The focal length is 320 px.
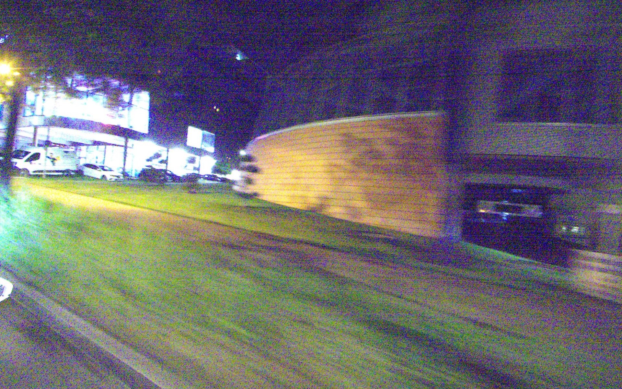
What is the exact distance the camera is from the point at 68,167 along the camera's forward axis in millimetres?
29346

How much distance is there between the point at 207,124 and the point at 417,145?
41.7 m

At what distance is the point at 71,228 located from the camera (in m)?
5.82

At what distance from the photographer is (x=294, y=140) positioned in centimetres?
1742

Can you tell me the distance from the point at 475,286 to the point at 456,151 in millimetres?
3144

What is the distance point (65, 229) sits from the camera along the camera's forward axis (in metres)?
6.66

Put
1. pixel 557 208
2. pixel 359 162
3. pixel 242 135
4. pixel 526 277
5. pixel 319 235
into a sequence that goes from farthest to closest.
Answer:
1. pixel 242 135
2. pixel 557 208
3. pixel 359 162
4. pixel 319 235
5. pixel 526 277

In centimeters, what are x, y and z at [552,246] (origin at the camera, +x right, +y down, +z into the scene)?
(2021, 353, 2686)

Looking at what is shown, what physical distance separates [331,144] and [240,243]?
8709mm

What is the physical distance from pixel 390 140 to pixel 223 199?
8747 millimetres

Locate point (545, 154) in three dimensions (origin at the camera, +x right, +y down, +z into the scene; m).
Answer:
(10.36, -2.10, 14.19)

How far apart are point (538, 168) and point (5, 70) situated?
27.0 m

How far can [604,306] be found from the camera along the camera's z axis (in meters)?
5.90

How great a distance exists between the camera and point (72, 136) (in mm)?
42907

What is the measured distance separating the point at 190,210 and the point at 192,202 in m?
1.99

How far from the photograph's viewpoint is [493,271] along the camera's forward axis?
7553mm

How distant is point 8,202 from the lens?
8.10 meters

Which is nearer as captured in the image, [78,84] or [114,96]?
[78,84]

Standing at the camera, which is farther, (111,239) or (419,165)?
(419,165)

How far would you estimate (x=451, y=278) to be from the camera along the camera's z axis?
6.74m

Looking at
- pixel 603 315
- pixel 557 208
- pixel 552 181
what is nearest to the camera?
pixel 603 315

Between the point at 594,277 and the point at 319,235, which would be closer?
the point at 594,277

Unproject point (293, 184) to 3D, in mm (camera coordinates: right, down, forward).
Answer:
(-995, -933, 16314)
